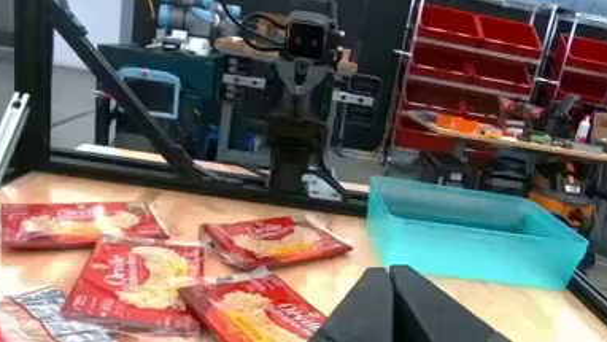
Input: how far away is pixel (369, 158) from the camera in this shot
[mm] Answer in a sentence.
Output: Pixel (369, 158) is at a depth of 4287 mm.
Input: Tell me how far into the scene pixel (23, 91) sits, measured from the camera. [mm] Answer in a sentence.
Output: The camera sees pixel (23, 91) at a depth of 707 mm.
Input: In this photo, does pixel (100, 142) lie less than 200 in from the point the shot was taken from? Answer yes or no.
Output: Yes.
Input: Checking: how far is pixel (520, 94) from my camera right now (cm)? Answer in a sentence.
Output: Seen from the camera, pixel (520, 94) lies at a depth of 393.8 cm.
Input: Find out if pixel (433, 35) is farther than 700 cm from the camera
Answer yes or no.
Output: No.
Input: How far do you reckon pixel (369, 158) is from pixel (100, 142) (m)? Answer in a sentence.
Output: The distance of pixel (369, 158) from pixel (100, 142) is about 2.190 m.
